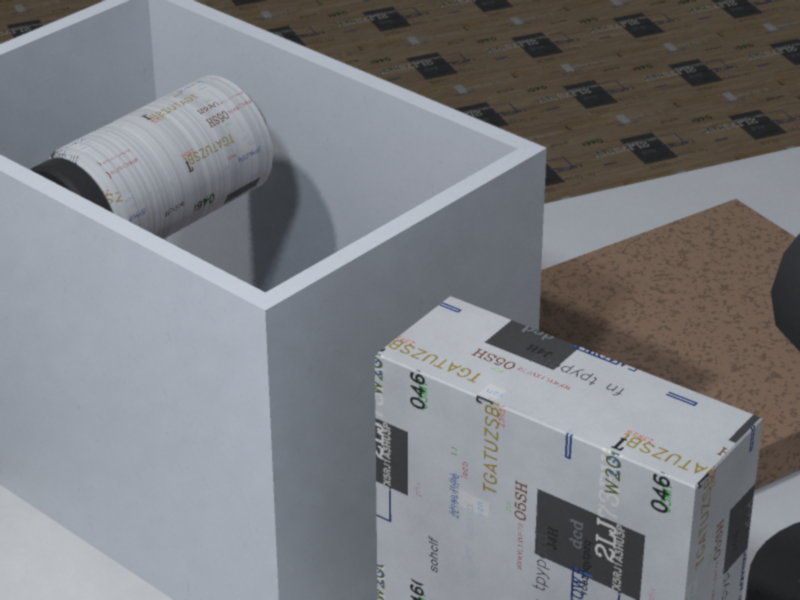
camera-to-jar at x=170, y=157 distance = 1.053 meters.
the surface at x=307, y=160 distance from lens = 1.152 meters.
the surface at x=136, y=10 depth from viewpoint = 1.187 meters.
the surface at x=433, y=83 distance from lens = 3.565 meters.
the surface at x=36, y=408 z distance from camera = 1.090 meters.
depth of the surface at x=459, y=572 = 0.940 meters.
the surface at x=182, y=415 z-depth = 0.993 meters.
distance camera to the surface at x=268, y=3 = 3.839 meters.
